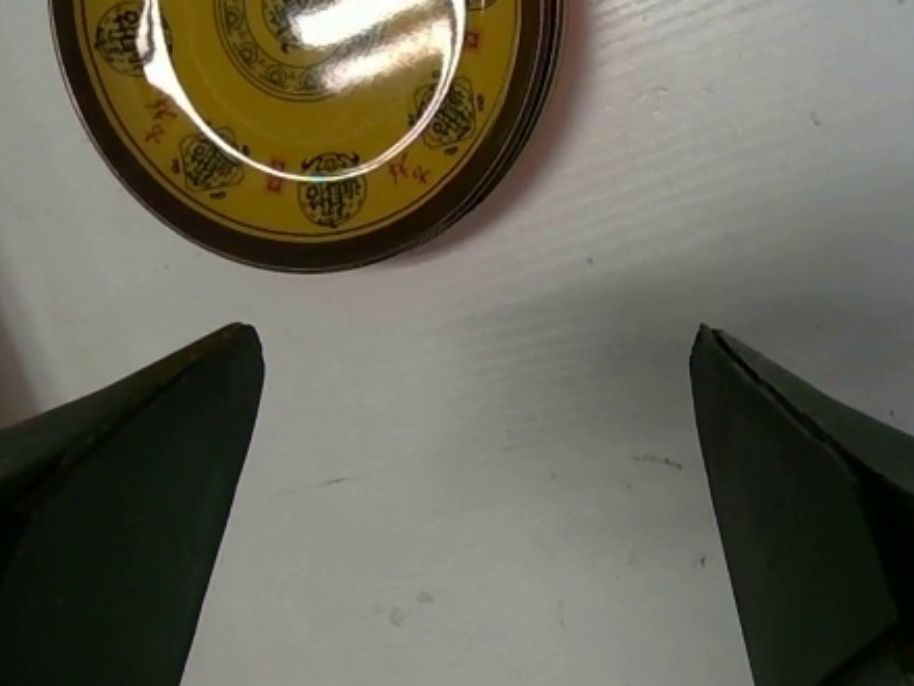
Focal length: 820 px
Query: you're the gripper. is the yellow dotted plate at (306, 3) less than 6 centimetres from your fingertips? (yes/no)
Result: no
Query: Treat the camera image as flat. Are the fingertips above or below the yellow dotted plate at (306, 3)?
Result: below
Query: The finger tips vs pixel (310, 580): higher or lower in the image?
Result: higher
